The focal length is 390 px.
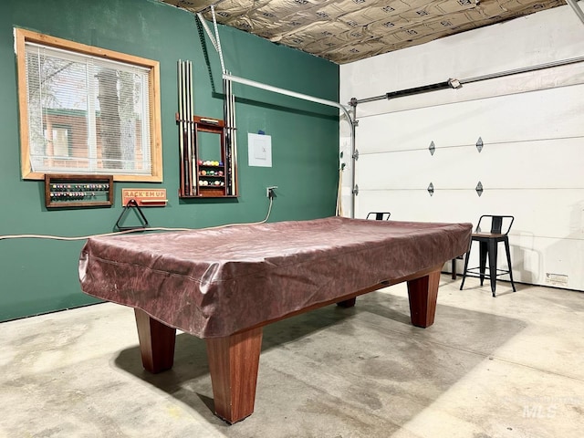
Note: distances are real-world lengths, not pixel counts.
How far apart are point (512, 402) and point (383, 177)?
3951 millimetres

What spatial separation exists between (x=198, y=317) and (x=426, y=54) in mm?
4852

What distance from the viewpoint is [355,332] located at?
107 inches

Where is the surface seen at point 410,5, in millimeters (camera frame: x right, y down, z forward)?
(1211, -2184, 3971)

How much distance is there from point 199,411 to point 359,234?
1.35 meters

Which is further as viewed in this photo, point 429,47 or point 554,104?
point 429,47

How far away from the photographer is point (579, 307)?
338cm

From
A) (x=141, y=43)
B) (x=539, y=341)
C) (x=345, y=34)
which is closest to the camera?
(x=539, y=341)

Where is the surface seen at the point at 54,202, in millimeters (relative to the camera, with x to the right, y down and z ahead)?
(-1987, -141, 3238)

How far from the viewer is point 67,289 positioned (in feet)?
11.0

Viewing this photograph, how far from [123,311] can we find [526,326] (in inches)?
127

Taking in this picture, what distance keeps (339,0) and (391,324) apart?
3.12 metres

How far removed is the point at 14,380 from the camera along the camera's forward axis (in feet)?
6.60

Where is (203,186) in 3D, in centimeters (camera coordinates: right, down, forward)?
(-95, -35, 418)

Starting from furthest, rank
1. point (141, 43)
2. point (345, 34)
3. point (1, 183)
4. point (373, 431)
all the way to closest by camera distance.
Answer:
point (345, 34) > point (141, 43) > point (1, 183) > point (373, 431)

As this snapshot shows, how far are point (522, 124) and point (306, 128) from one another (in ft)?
8.54

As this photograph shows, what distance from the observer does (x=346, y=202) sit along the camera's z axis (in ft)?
19.2

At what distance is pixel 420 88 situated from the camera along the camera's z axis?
486 centimetres

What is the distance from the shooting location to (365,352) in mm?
2346

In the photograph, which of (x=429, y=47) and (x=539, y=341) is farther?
(x=429, y=47)

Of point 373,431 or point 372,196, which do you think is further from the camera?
point 372,196

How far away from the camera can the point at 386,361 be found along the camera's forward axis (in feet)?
7.23

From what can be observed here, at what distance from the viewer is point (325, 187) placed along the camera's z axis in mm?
5723
